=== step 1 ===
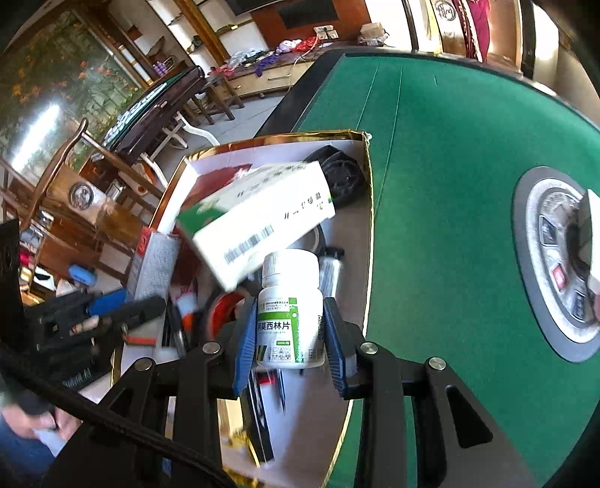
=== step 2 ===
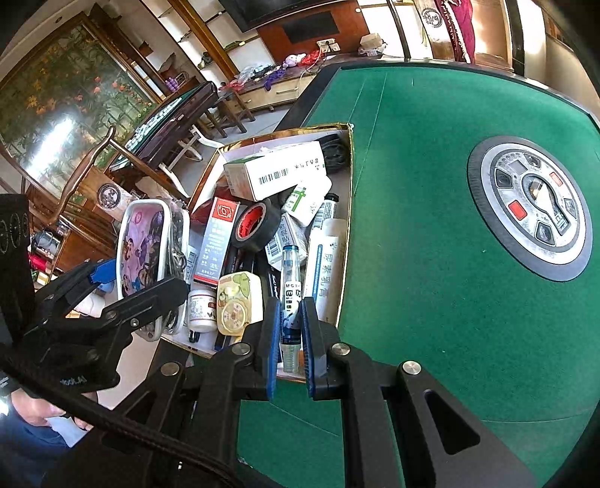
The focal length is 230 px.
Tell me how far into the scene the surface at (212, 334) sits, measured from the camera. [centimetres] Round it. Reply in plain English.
Its depth is about 23 centimetres.
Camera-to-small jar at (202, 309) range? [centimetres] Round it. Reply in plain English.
That's 22 centimetres.
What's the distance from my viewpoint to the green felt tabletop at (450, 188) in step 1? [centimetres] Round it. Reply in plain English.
I'd estimate 18 centimetres.
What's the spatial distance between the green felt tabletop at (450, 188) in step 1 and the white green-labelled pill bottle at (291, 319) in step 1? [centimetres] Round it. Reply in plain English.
I get 20 centimetres.
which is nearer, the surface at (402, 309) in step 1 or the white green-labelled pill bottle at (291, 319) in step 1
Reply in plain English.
The white green-labelled pill bottle at (291, 319) in step 1 is closest.
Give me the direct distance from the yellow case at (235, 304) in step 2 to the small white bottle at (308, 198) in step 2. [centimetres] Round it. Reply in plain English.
The distance is about 12 centimetres.
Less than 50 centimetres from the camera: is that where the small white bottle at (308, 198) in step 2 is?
Yes.
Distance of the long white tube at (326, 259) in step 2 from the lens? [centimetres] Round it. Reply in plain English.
It's roughly 21 centimetres from the lens.
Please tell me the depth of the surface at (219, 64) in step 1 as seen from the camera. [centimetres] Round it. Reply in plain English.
Depth: 183 centimetres.
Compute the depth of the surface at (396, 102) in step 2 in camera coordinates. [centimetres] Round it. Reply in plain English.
31 centimetres from the camera.
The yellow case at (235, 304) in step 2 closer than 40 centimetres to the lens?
Yes.
